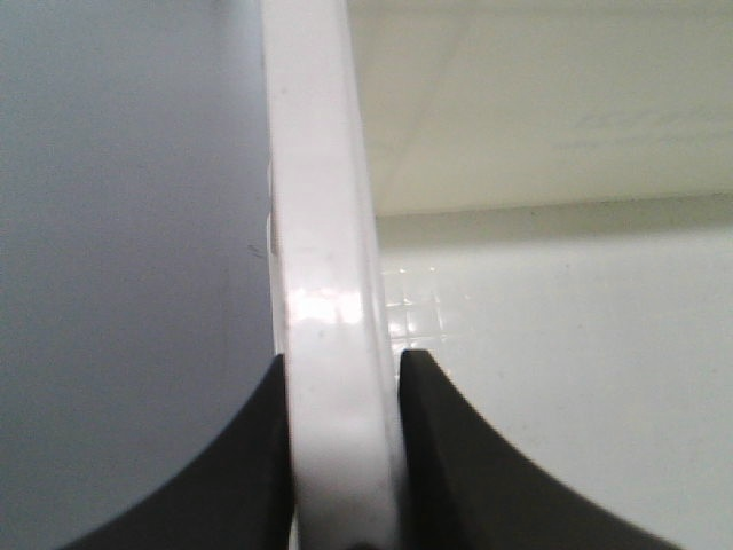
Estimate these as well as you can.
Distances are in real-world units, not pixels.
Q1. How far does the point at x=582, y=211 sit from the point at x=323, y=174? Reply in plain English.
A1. A straight line from the point at x=323, y=174 to the point at x=582, y=211 would be 0.289 m long.

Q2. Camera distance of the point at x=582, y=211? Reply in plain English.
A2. Relative to the camera, the point at x=582, y=211 sits at a depth of 0.351 m.

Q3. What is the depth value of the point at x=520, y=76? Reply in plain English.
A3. From the lens, the point at x=520, y=76 is about 0.209 m away.

